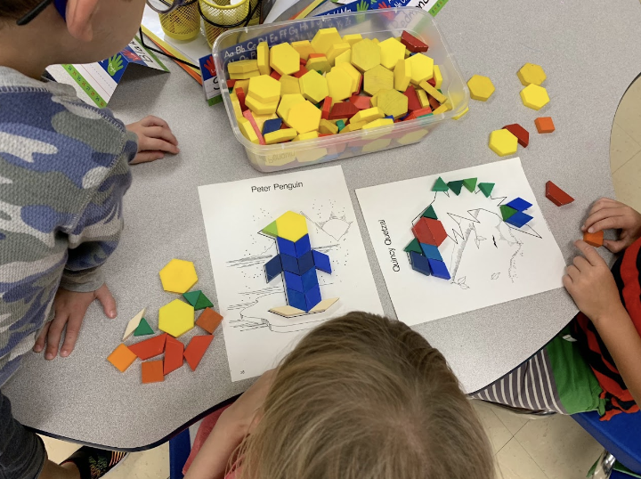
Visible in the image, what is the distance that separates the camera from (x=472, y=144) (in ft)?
2.82

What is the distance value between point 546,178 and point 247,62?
0.56m

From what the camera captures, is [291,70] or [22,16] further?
[291,70]

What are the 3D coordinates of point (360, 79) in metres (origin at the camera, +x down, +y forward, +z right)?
(-0.28, 0.83, 0.07)

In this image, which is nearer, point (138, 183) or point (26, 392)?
point (26, 392)

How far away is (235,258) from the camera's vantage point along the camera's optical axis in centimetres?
71

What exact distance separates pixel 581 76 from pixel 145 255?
2.94ft

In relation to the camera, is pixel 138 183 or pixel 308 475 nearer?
pixel 308 475

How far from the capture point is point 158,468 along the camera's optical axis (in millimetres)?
1147

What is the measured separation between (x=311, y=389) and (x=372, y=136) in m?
0.45

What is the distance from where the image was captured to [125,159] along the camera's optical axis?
539mm

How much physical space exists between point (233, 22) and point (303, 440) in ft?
2.22

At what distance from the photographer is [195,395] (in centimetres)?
62

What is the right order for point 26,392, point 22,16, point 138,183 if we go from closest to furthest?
point 22,16
point 26,392
point 138,183

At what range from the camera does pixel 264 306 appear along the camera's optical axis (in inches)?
27.0

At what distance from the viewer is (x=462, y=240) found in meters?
0.78

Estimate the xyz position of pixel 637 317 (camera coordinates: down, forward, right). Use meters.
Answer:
(0.13, 0.76, 0.51)

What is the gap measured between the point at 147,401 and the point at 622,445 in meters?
0.78

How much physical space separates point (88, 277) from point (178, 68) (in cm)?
43

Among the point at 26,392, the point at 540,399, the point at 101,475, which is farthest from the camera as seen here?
the point at 101,475

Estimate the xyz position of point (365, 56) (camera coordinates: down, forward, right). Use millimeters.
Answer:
(-318, 823, 78)

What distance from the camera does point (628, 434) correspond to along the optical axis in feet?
2.70

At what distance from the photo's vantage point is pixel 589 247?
0.78m
